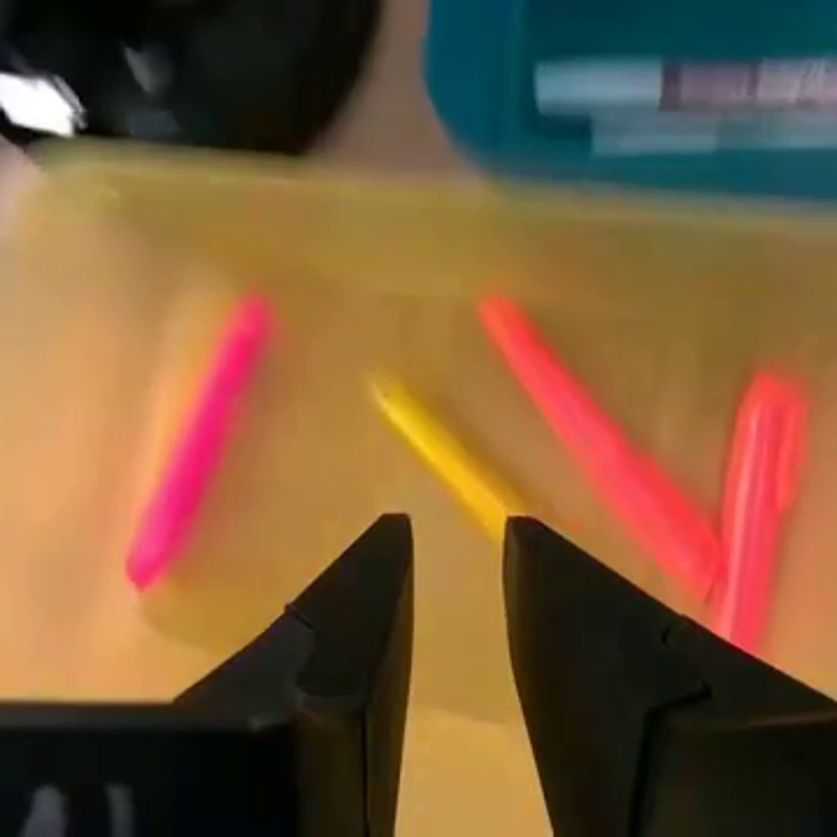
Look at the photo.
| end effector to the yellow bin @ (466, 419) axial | 9.3 centimeters. |
